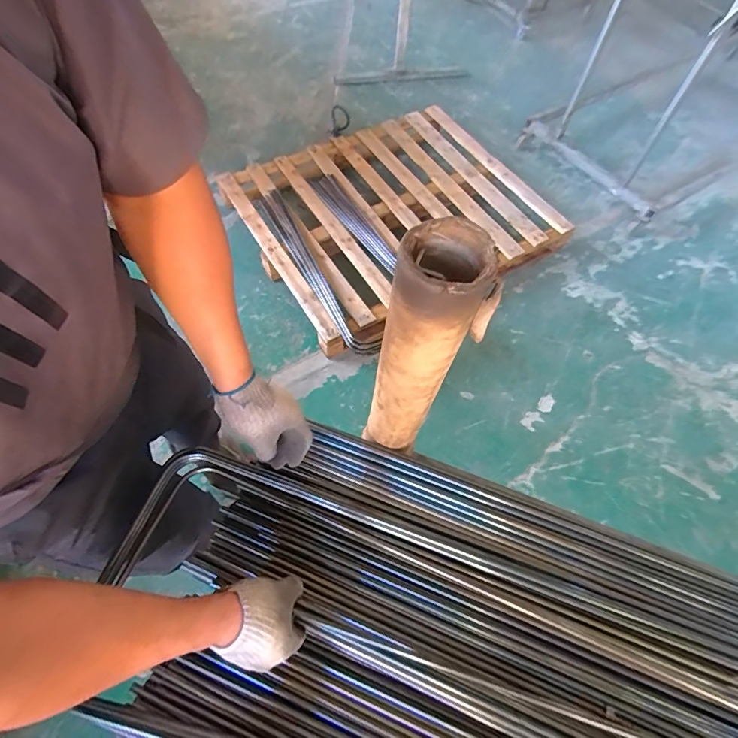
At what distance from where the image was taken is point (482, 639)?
60.8 centimetres

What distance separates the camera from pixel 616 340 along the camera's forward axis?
5.315 feet

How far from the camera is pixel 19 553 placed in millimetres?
517

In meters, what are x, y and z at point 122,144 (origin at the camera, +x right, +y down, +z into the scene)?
(-0.176, -0.160, 0.308)

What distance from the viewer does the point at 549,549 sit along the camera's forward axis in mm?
654

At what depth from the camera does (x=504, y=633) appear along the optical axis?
0.608 metres

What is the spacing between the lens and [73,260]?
0.273 meters

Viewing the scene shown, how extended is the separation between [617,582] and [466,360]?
3.099ft

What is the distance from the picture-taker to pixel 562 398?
1509 mm

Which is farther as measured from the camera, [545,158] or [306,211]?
[545,158]

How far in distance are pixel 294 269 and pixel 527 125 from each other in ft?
4.313

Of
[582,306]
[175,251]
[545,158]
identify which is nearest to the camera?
[175,251]

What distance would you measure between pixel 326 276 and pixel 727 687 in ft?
4.615

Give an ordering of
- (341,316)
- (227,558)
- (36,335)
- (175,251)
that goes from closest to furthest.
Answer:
(36,335)
(175,251)
(227,558)
(341,316)

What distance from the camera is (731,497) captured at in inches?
53.48

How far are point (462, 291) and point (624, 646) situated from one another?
592 millimetres

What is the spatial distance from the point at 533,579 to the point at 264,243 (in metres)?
1.426

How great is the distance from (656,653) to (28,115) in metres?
0.868

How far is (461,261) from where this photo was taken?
418 mm

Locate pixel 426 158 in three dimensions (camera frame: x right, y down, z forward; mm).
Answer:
(248, -908, 1854)

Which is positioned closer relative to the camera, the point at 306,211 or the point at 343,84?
the point at 306,211

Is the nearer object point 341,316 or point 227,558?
point 227,558

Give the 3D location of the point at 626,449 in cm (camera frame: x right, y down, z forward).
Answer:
(85.7, 26.9, 143.3)
